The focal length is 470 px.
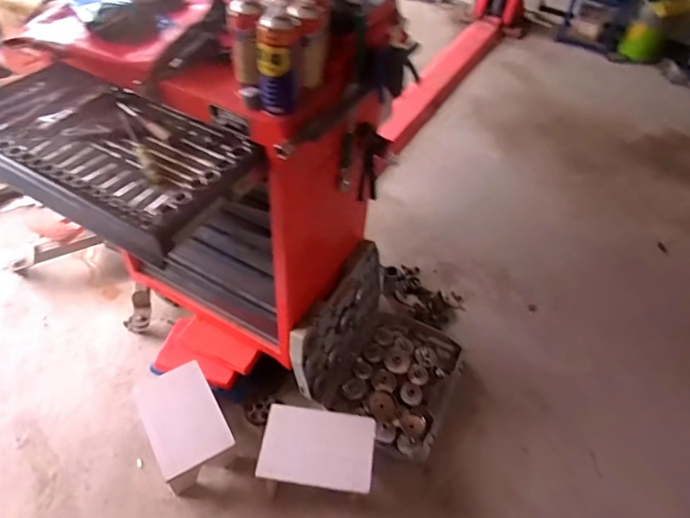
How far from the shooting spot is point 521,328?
2054 mm

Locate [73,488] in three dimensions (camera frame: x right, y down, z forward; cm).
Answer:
(-80.2, 67.7, 139.6)

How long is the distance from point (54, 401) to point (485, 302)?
64.91 inches

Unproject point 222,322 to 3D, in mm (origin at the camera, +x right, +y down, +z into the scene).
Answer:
(-403, 210, 1561)

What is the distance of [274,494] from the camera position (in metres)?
1.410

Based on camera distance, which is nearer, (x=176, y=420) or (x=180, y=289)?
(x=176, y=420)

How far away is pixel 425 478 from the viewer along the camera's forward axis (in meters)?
1.444

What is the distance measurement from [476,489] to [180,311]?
46.29 inches

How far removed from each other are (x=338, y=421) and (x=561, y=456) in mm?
789

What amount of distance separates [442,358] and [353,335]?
343 mm

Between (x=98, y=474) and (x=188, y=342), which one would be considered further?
(x=188, y=342)

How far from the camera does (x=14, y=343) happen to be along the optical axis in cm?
169.1

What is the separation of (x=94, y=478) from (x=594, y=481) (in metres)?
1.550

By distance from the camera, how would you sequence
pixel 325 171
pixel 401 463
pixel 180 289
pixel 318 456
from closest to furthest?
pixel 325 171, pixel 318 456, pixel 401 463, pixel 180 289

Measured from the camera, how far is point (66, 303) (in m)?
1.817

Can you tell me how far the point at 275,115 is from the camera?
0.872 meters

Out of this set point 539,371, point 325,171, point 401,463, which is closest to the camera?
point 325,171

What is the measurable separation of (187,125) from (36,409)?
1.144m

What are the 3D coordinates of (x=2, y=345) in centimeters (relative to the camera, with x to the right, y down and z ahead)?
(-122.4, 30.7, 168.9)

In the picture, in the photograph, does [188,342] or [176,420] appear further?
[188,342]

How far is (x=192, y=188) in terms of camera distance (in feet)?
2.767

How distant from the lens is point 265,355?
1.586 metres

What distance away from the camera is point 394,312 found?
6.117 feet
